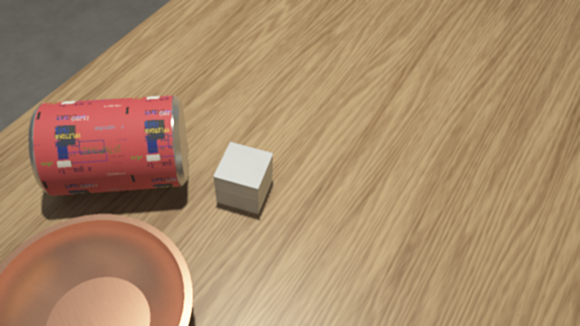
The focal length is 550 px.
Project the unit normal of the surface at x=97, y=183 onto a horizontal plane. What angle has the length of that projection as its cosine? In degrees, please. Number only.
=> 1
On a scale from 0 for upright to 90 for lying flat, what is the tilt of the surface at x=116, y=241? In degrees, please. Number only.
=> 39
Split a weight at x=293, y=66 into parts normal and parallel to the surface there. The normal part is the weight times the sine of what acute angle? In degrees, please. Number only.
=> 90
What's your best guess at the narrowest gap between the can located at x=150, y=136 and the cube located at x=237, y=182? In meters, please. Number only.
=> 0.023
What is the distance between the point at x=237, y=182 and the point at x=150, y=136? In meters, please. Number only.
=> 0.074
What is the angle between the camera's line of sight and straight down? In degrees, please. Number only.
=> 37
